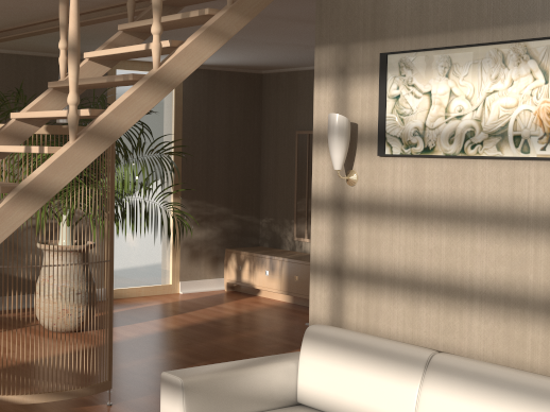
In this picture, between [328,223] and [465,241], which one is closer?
[465,241]

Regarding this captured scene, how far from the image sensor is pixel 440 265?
14.0 feet

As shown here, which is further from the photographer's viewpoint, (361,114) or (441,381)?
(361,114)

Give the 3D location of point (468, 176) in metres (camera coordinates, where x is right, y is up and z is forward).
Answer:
(0.84, 0.13, 4.13)

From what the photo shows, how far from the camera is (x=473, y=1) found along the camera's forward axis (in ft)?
13.4

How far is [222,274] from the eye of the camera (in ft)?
33.7

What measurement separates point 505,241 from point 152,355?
3.61 m

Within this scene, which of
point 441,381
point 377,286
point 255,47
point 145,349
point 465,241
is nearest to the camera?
point 441,381

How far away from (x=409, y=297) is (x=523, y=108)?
3.44 ft

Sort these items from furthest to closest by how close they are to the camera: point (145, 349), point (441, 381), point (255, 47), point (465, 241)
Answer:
point (255, 47) > point (145, 349) > point (465, 241) > point (441, 381)

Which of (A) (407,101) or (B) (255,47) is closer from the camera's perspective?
(A) (407,101)

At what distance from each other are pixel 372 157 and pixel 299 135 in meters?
5.44

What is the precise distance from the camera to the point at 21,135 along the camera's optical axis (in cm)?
483

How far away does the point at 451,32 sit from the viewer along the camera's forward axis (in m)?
4.17

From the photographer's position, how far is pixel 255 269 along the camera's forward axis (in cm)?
973

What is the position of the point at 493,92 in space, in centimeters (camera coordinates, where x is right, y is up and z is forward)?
(91, 48, 400)

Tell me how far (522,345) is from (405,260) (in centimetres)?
71

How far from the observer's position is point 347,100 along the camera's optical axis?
468 centimetres

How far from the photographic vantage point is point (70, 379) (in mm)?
6132

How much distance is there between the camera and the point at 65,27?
4.97 meters

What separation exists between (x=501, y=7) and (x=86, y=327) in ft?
16.5

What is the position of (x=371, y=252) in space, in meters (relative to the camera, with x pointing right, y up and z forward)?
(0.46, -0.22, 4.58)

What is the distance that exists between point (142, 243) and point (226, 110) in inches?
68.3
